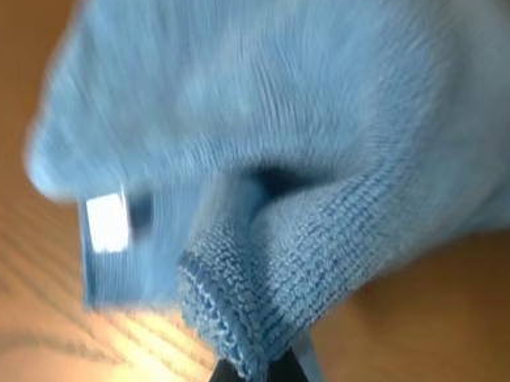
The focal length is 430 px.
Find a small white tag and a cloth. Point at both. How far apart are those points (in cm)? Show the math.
Small white tag: pixel (106, 209), depth ≈ 21.9 cm
Cloth: pixel (315, 123), depth ≈ 18.6 cm
Offset in the image plane ≈ 10.9 cm
Depth offset = 21.9 − 18.6 = 3.3 cm
Straight-line distance = √(offset in the image plane² + depth offset²) = √(10.9² + 3.3²) = 11.4 cm
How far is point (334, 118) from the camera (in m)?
0.18
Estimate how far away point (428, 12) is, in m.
0.17
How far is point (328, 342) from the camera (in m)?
0.19
